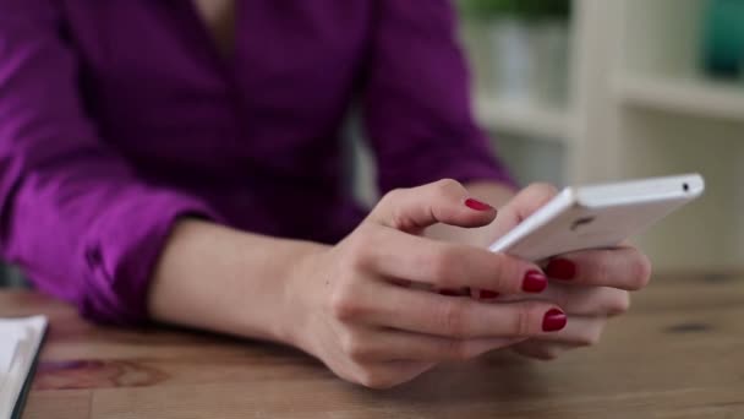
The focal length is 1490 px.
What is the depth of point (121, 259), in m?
0.921
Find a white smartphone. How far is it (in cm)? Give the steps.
Pixel: (598, 216)
Endpoints: (488, 248), (704, 181)
Size in the image = sqrt((704 - 488)^2 + (248 - 181)^2) = 226 px
True size ≈ 11.0 cm
Depth = focal length * true size / size in the image = 1490 * 11.0 / 226 = 72.5 cm
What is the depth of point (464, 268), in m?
0.751
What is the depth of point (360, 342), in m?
0.791
